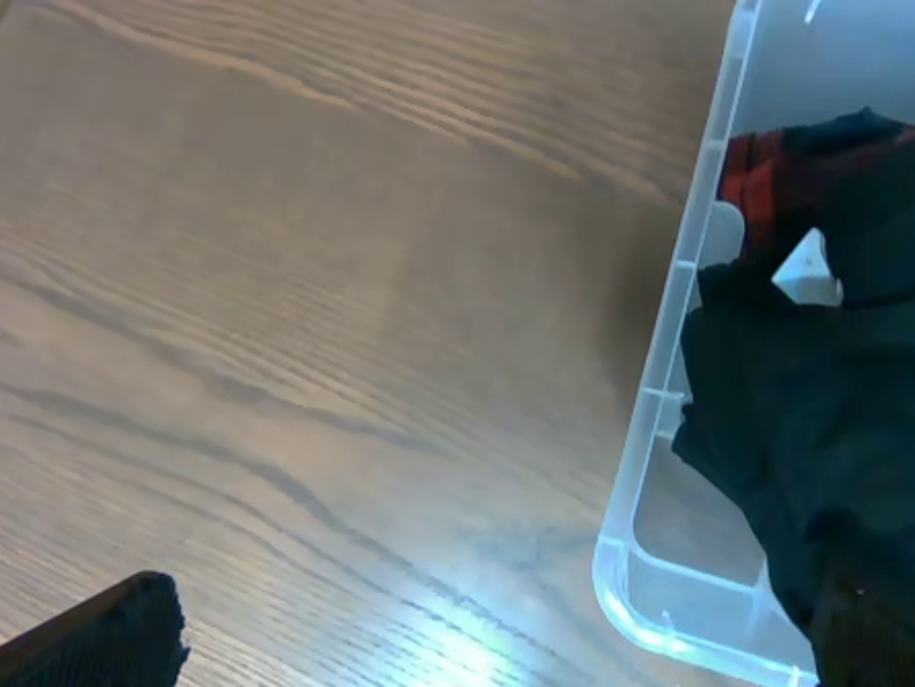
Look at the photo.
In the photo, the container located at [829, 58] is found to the right of the gripper.
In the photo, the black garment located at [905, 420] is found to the right of the gripper.
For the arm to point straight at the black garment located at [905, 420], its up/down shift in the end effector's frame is 4.3 cm down.
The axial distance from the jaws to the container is 25.6 cm.
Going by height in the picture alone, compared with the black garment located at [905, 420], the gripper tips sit lower.
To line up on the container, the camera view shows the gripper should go up.
